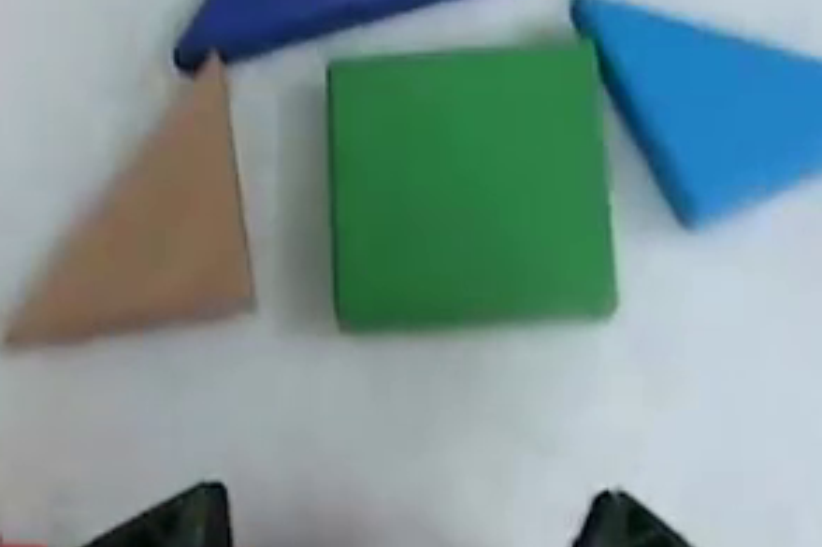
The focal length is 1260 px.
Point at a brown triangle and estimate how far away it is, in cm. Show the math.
Pixel: (155, 256)
Opposite edges: (104, 195), (246, 309)
Size in the image = sqrt((246 - 104)**2 + (309 - 195)**2) = 182 px
True size ~ 2.6 cm
Depth = focal length * true size / size in the image = 1260 * 2.6 / 182 = 18.0 cm
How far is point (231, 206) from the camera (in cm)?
17.5
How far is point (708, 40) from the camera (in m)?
0.17
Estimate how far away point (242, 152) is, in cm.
18.0
